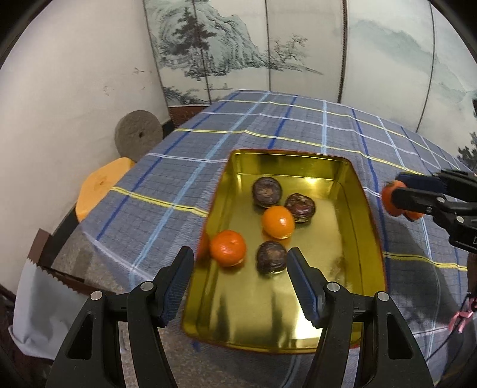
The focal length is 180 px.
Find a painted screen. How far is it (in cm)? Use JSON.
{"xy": [238, 50], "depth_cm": 89.4}
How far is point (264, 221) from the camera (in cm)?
20.2
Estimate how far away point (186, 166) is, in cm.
31.8
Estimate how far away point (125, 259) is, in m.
0.202
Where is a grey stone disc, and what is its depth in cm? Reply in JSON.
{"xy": [138, 138], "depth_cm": 129.1}
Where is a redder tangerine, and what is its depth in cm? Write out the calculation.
Pixel: (227, 247)
Edges: (223, 230), (232, 267)
Size in pixels = √((232 - 223)² + (267 - 230)²) = 38 px
Actual size ≈ 3.9 cm
Distance from the camera = focal length · actual size / size in pixels = 180 · 3.9 / 38 = 18.5 cm
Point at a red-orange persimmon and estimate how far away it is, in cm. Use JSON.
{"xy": [387, 198], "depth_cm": 13.8}
